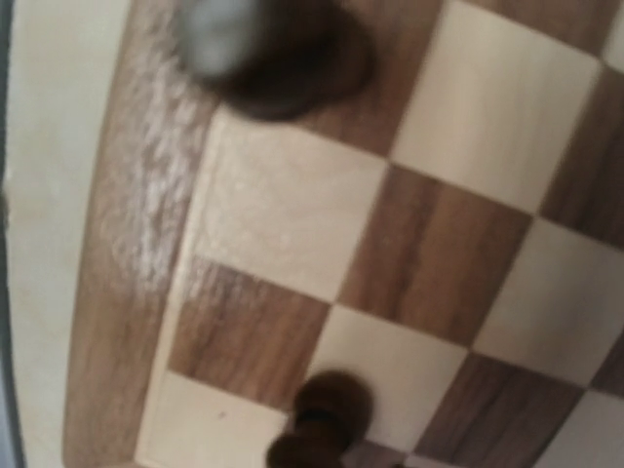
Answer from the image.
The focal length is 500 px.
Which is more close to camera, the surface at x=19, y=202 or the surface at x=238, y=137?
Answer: The nearer one is the surface at x=238, y=137.
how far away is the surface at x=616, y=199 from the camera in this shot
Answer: Its depth is about 8.5 centimetres.
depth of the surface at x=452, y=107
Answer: Looks like 8.4 centimetres.
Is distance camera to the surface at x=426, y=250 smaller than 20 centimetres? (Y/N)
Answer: Y
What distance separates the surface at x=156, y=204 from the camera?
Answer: The surface at x=156, y=204 sits about 9.7 centimetres away.
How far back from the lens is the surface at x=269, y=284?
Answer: The surface at x=269, y=284 sits about 9.9 centimetres away.
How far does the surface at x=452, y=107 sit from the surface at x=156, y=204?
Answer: My estimate is 5.9 centimetres.
